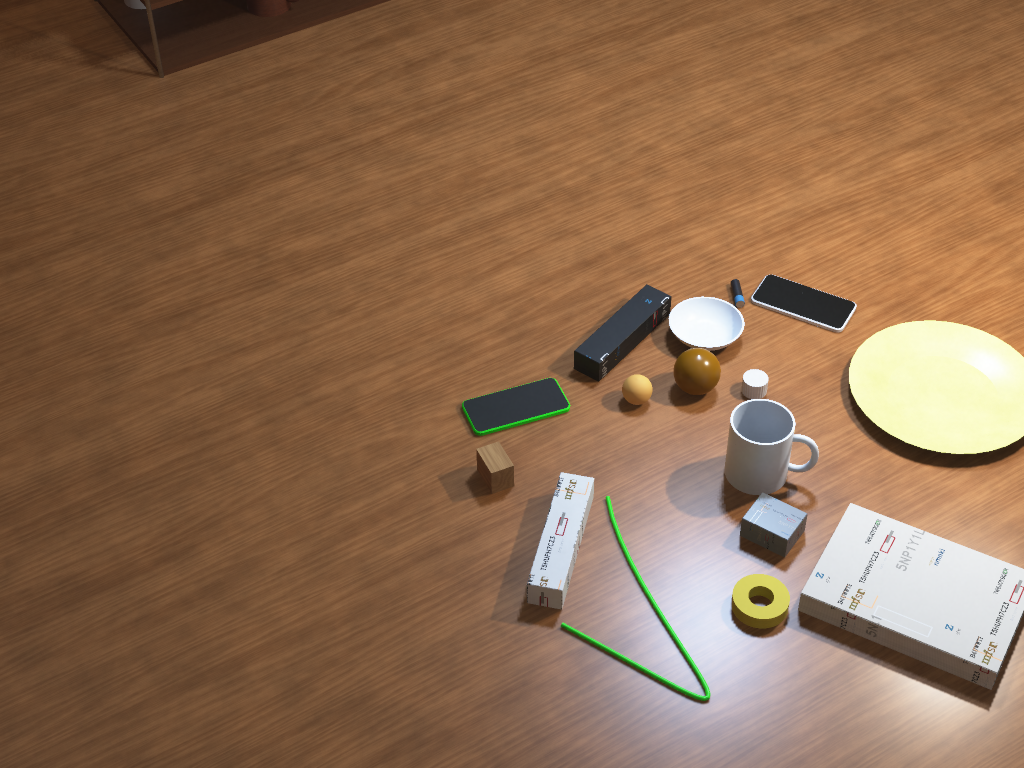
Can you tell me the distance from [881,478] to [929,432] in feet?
0.36

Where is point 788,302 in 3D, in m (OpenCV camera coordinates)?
(0.414, -0.122, 2.442)

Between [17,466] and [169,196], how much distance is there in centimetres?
60.9

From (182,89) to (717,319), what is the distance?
42.64 inches

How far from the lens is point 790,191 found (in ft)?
8.69

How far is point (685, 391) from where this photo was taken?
90.44 inches

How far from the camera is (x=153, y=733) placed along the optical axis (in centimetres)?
192.1

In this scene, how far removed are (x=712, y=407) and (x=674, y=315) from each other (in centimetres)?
17.5

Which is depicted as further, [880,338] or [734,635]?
[880,338]

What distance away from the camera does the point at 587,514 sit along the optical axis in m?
2.14

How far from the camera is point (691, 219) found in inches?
102.34

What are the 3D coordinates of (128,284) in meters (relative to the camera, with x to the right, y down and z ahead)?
(-0.588, -0.153, 2.500)

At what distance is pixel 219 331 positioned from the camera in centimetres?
242.2

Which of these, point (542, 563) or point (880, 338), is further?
point (880, 338)

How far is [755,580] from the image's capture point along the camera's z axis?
2051 millimetres

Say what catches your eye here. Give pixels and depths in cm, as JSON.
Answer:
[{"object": "book", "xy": [917, 595], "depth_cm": 201.2}]

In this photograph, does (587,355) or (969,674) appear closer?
(969,674)

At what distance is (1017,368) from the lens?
91.47 inches
